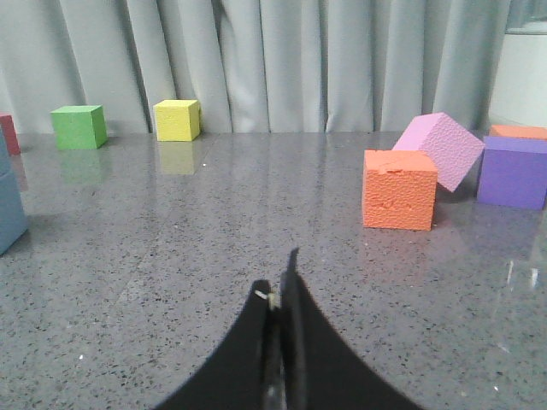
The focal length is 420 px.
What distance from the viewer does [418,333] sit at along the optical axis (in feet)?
0.848

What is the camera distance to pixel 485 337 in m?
0.254

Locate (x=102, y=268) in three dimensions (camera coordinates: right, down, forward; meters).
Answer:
(-0.133, 0.058, 0.336)

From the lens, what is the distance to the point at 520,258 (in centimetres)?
33.9

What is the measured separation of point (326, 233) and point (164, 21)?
1.714 feet

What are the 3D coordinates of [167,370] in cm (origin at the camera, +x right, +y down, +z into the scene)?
(-5.7, 9.7, 23.4)

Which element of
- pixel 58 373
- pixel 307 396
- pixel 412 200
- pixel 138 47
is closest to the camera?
pixel 307 396

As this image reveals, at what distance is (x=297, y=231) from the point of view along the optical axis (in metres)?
0.392

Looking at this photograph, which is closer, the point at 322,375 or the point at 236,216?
the point at 322,375

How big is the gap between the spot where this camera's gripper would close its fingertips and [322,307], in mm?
176

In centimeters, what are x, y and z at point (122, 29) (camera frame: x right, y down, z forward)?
(-25.1, -28.1, 71.9)

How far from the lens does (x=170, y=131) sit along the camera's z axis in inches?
27.86

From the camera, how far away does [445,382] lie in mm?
223

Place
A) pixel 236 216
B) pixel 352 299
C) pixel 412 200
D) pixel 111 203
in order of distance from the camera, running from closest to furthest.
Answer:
pixel 352 299 < pixel 412 200 < pixel 236 216 < pixel 111 203

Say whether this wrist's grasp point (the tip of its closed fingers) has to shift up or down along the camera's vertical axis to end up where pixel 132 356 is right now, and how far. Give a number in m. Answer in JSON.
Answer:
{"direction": "down", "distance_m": 0.061}

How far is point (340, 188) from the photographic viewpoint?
494 millimetres

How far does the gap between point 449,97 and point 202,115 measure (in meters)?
0.437

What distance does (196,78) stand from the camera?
0.739 meters

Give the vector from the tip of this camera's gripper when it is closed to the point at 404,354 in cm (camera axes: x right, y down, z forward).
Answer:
(7.4, 5.9, 12.6)

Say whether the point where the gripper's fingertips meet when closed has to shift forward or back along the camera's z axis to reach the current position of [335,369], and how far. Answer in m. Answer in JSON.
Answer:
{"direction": "back", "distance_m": 0.045}

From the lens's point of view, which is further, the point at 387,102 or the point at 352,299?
the point at 387,102

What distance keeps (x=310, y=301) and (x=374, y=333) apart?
180 mm

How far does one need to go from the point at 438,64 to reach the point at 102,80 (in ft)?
1.909

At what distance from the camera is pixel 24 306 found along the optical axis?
29.2 centimetres

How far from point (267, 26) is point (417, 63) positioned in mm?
263

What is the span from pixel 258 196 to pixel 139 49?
40.9cm

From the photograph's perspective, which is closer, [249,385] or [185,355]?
[249,385]
